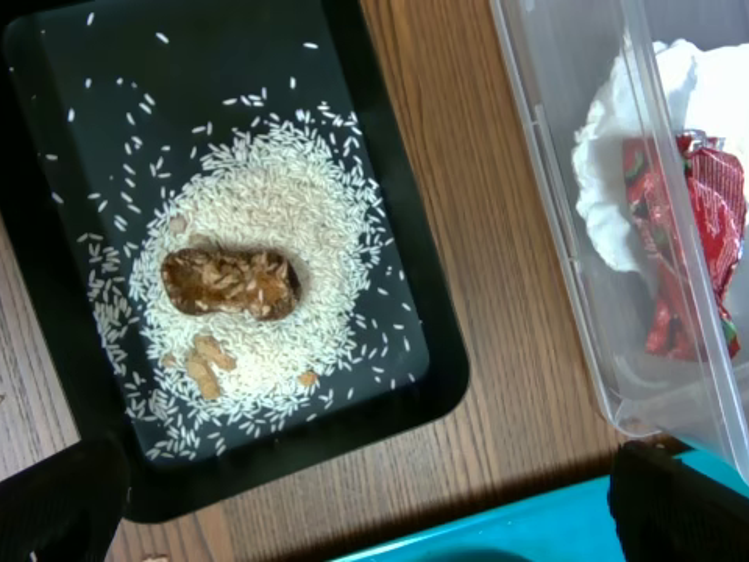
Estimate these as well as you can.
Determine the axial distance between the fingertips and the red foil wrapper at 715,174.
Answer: 19cm
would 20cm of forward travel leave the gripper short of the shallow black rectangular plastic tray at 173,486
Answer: No
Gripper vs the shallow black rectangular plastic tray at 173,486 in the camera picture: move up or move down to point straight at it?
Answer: Down
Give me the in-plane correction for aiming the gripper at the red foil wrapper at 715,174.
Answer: Right by 18cm, then up by 1cm
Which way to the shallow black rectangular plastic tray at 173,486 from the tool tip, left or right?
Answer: Left
